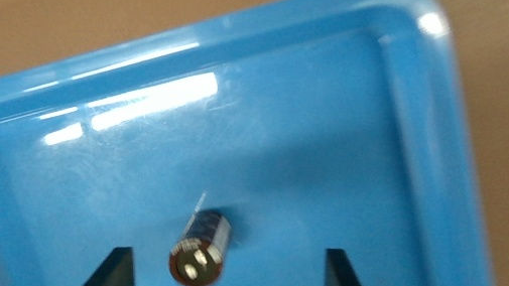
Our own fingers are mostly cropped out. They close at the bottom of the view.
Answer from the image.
lateral delta fingertips to the capacitor @ (x=200, y=247)
Measure in centimeters. Answer: Estimate: 1.8 cm left.
Determine if the end effector, advanced 2 cm along its pointing direction, would still be short of the capacitor @ (x=200, y=247). Answer: yes
